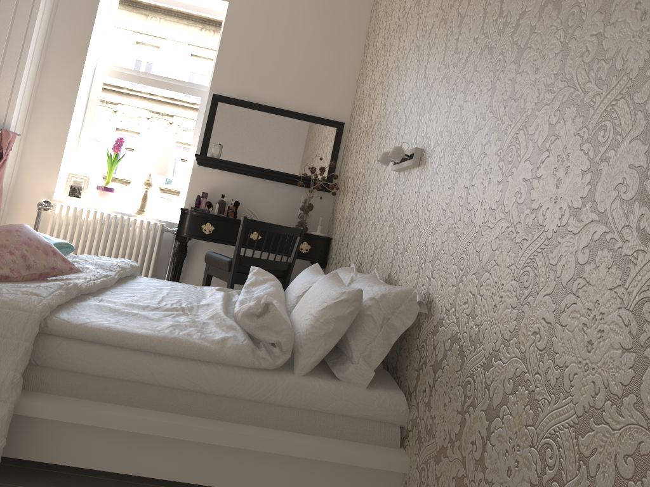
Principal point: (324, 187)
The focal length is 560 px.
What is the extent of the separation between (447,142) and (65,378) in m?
1.38

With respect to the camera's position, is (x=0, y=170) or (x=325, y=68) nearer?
(x=0, y=170)

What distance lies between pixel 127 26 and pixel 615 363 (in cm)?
455

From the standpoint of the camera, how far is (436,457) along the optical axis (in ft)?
4.76

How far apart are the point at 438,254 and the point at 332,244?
7.43ft

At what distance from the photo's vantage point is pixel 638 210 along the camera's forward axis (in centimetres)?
88

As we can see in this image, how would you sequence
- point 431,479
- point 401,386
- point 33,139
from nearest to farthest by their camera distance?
point 431,479
point 401,386
point 33,139

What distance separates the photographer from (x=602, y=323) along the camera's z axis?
0.91 metres

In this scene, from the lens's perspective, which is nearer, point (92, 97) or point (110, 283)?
point (110, 283)

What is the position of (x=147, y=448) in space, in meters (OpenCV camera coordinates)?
(-0.50, 0.73, 1.57)

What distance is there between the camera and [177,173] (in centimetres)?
456

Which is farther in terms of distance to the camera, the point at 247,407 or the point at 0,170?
the point at 0,170

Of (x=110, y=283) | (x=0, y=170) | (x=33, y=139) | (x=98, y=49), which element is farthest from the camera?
(x=98, y=49)

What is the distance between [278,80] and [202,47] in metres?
0.76

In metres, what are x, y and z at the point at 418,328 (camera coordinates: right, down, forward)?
(0.30, 0.45, 1.80)

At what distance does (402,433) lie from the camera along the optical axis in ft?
5.71

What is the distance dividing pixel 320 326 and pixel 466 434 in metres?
0.57

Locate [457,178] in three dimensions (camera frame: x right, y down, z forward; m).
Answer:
(0.41, -0.03, 1.73)

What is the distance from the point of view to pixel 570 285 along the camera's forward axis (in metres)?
1.02

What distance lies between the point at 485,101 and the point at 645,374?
98cm

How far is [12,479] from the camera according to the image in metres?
1.62

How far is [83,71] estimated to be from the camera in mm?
4265

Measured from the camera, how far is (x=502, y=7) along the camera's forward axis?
1652 mm
